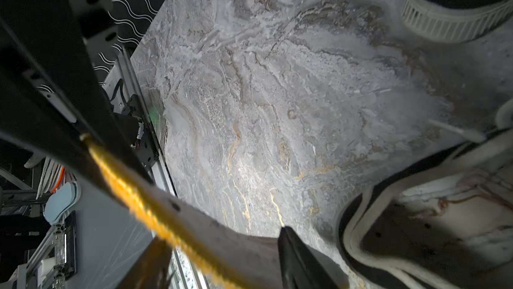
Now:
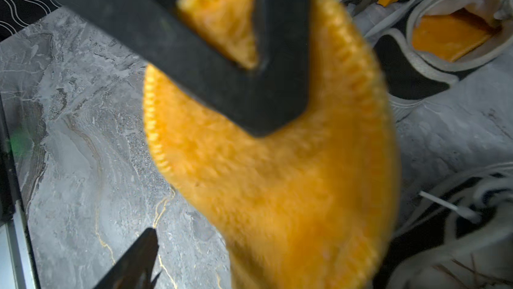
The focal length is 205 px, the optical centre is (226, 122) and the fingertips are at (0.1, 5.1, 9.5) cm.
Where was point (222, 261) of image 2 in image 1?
[274, 186]
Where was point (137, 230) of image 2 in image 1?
[219, 164]
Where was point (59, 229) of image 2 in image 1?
[180, 164]
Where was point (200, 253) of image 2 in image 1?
[259, 179]
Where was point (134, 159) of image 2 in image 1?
[212, 118]
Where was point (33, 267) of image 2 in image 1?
[172, 184]
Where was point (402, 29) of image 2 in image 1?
out of view
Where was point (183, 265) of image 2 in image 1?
[248, 186]
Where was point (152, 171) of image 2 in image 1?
[224, 125]
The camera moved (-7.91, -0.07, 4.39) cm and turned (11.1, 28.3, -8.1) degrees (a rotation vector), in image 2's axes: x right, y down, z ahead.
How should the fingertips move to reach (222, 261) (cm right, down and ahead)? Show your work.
In image 1: (274, 186)
Lens distortion: small
Without the rotation = (274, 186) rotated by (-11.1, -28.3, 8.1) degrees = (156, 235)
Parallax in x = 156 - 222 = -66 px
Pixels from centre = 156 - 226 = -70 px
Depth = (focal length * move right - pixels from centre * move ahead) / parallax = (205 * (-7.91) - (-70) * 4.39) / (-66) = (-1621.55 - (-307.3)) / (-66) = -1314.25 / (-66) = 19.9 cm
Right of the camera ~ -0.4 cm
Down from the camera ~ 12.6 cm
Offset = (right, down, depth) - fingertips = (-0.4, 12.6, 19.9) - (0.1, 5.1, 9.5) = (-0.5, 7.5, 10.4) cm
Between the fingers? no
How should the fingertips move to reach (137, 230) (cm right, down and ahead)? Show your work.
In image 1: (219, 164)
Lens distortion: small
Without the rotation = (219, 164) rotated by (-11.1, -28.3, 8.1) degrees = (90, 210)
Parallax in x = 90 - 137 = -47 px
Pixels from centre = 90 - 226 = -136 px
Depth = (focal length * move right - pixels from centre * move ahead) / parallax = (205 * (-7.91) - (-136) * 4.39) / (-47) = (-1621.55 - (-597.04)) / (-47) = -1024.51 / (-47) = 21.8 cm
Right of the camera ~ -9.5 cm
Down from the camera ~ 10.7 cm
Offset = (right, down, depth) - fingertips = (-9.5, 10.7, 21.8) - (0.1, 5.1, 9.5) = (-9.6, 5.6, 12.3) cm
Between the fingers? no
